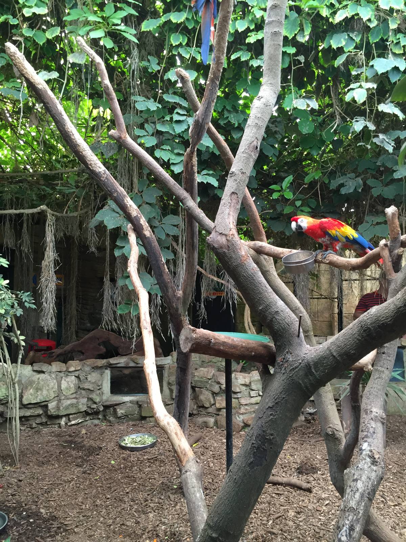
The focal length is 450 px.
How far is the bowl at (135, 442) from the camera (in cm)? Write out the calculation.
Edges: (118, 444), (157, 439)
Real size ≈ 31.8 cm
Apparent size = sqrt((157 - 118)^2 + (444 - 439)^2) = 39 px
Depth = focal length * real size / apparent size = 450 * 31.8 / 39 = 366.9 cm
